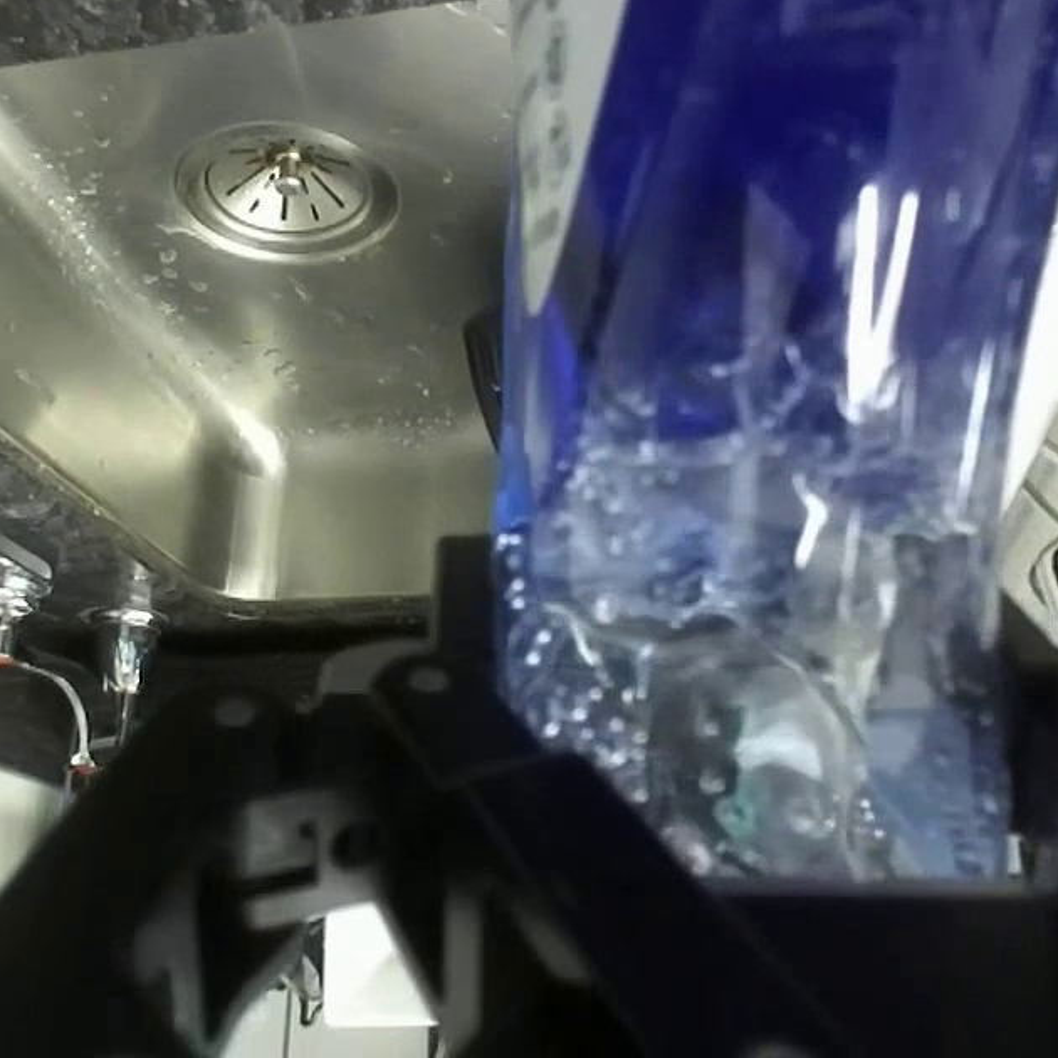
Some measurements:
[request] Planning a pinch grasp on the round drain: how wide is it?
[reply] approx. 4.3 inches
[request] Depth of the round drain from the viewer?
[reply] approx. 25.1 inches
